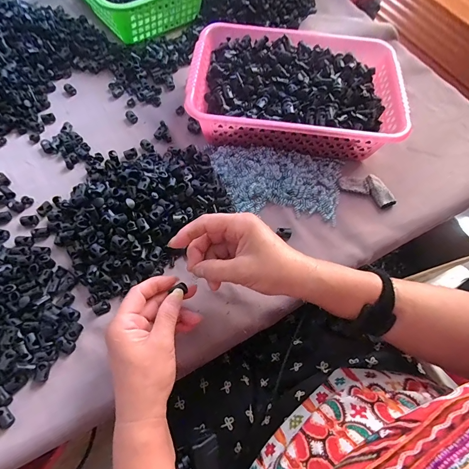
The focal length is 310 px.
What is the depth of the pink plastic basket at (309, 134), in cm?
49.2
